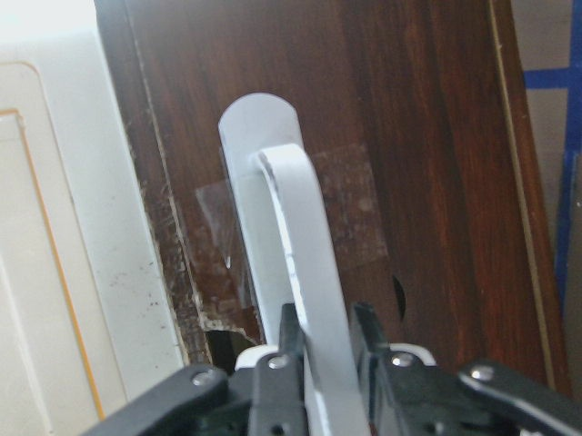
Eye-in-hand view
> Based on this photo, what's the distance between the white bar at (291, 236) and the spot at pixel (196, 124)?
A) 2cm
B) 8cm
C) 4cm
D) 1cm
B
> Compare the depth of the spot at pixel (230, 382) and the spot at pixel (316, 293). Which is farther?
A) the spot at pixel (230, 382)
B) the spot at pixel (316, 293)
B
> Guess how far the spot at pixel (186, 34) is from the lens.
A) 8cm
B) 5cm
C) 12cm
D) 18cm
D
